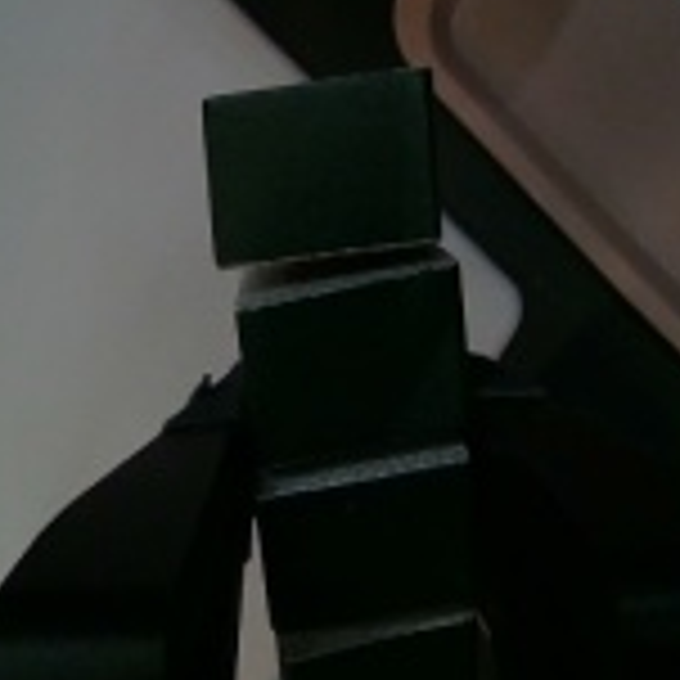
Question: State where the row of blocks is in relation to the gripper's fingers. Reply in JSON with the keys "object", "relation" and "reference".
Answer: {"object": "row of blocks", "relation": "between", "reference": "gripper fingers"}

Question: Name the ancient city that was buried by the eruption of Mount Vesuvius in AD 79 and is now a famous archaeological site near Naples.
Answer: The city was Pompeii.

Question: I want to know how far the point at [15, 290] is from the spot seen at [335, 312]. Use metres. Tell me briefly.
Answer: 0.244 m or so.

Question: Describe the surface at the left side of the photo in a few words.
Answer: a plain, pale grey or white surface

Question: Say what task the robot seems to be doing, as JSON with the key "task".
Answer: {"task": "handling or stacking dark green blocks"}

